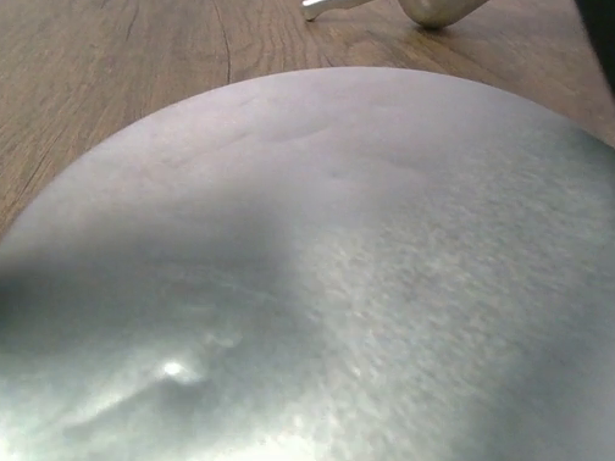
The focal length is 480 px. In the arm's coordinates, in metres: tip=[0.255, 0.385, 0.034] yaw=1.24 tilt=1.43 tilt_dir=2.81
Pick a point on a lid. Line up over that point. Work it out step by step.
Lid: pixel (343, 279)
Spot straight below the gripper: (336, 353)
Error right in the picture: about -0.001 m
Error up in the picture: about -0.022 m (measured in the arm's xy plane; from this camera angle, the point appears above the landing spot)
Picture right, in the arm's axes = (cos(yaw), sin(yaw)) = (cos(1.24), sin(1.24)) = (0.325, 0.946)
Picture up, in the arm's axes = (-sin(yaw), cos(yaw)) = (-0.946, 0.325)
Move = error right * picture right + error up * picture up = -0.001 * (0.325, 0.946) + (-0.022) * (-0.946, 0.325) = (0.020, -0.008) m
New position = tip + move = (0.255, 0.385) + (0.020, -0.008) = (0.275, 0.377) m
Distance to move = sqrt(0.020^2 + (-0.008)^2) = 0.022 m
Lined up to begin with (within 0.02 m)? 0.022 >= 0.02, so no
